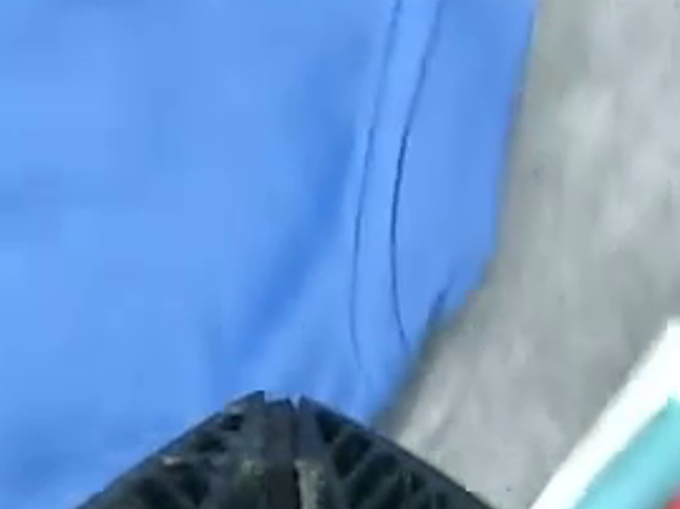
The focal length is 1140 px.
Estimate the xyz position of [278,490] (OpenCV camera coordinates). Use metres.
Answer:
(-0.007, 0.026, 0.124)

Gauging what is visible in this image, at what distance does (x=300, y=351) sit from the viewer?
209mm

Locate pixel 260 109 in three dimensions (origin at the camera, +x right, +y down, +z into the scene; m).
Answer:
(-0.014, -0.026, 0.203)

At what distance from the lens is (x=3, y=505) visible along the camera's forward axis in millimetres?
205

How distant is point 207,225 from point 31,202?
0.100 ft

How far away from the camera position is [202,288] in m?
0.20

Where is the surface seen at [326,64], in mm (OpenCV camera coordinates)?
(-2, -34, 203)

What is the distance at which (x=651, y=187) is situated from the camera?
21.6 centimetres

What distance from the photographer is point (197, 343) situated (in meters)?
0.21

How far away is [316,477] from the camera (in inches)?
4.80

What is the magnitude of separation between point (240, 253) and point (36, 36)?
51 millimetres

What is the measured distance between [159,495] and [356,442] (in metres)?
0.02

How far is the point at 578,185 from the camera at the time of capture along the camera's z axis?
0.700ft

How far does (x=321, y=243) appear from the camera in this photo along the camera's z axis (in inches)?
8.16

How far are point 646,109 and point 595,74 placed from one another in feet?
0.04

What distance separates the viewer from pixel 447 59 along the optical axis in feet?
0.68

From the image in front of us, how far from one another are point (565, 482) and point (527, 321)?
32 mm

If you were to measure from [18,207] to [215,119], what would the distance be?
1.46 inches
